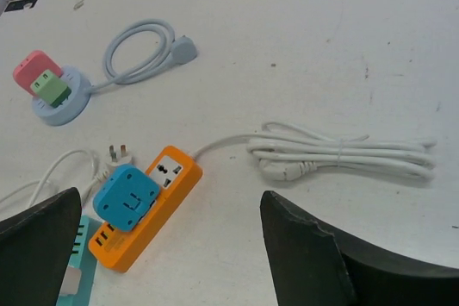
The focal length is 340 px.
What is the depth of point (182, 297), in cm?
36.0
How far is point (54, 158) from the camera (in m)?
0.53
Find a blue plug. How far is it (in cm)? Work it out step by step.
Position in the image: (125, 197)
Edge pixels: (106, 221), (144, 174)
Size in pixels = √((144 - 106)² + (221 - 174)²) = 60 px
Actual size ≈ 6.4 cm
Distance from the camera = focal length · actual size / size in pixels = 340 · 6.4 / 60 = 36.3 cm
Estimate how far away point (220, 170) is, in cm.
40.8
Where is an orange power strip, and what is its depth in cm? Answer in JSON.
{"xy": [166, 208], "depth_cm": 39.2}
